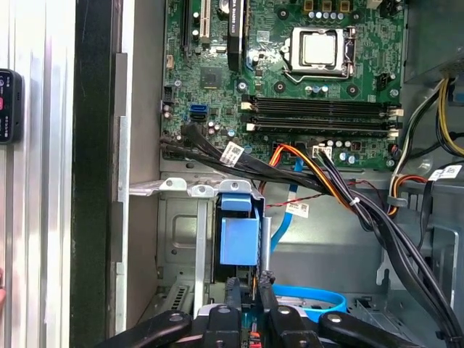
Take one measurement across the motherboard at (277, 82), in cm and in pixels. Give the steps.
Real span ~ 24.2 cm
Opposite edges: (164, 81), (400, 85)
Span in the image = sqrt((400 - 164)**2 + (85 - 81)**2) = 236 px
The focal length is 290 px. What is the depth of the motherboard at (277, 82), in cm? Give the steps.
Depth = focal length * real span / span in the image = 290 * 24.2 / 236 = 29.7 cm
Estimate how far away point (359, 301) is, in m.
0.31
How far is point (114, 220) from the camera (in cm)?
14.7
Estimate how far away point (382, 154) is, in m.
0.30
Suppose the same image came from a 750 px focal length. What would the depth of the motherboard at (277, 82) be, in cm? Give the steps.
Depth = focal length * real span / span in the image = 750 * 24.2 / 236 = 76.9 cm
